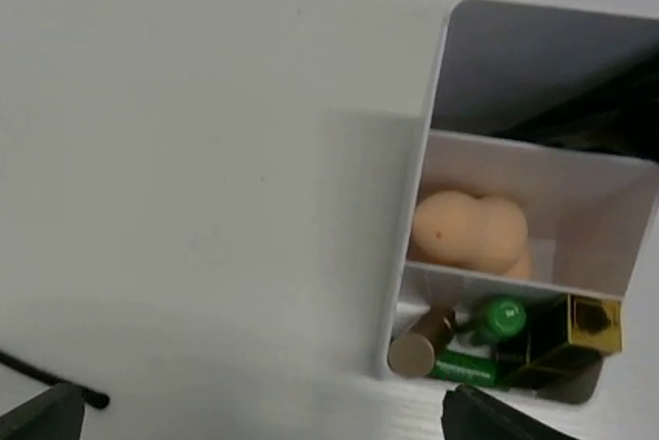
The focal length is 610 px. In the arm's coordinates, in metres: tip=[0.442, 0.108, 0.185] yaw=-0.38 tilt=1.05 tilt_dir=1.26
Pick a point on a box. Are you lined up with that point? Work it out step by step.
Box: at (513, 60)
Where the gripper would land if lowered straight down: (305, 411)
Error right in the picture: about 0.099 m
Error up in the picture: about 0.146 m
Picture right, in the arm's axes = (cos(yaw), sin(yaw)) = (cos(-0.38), sin(-0.38)) = (0.929, -0.371)
Picture up, in the arm's axes = (-sin(yaw), cos(yaw)) = (0.371, 0.929)
Move = error right * picture right + error up * picture up = 0.099 * (0.929, -0.371) + 0.146 * (0.371, 0.929) = (0.146, 0.099) m
Target = tip + move = (0.442, 0.108) + (0.146, 0.099) = (0.588, 0.207) m
Distance to move = sqrt(0.146^2 + 0.099^2) = 0.176 m
Lined up (within 0.02 m)? 0.176 >= 0.02, so no
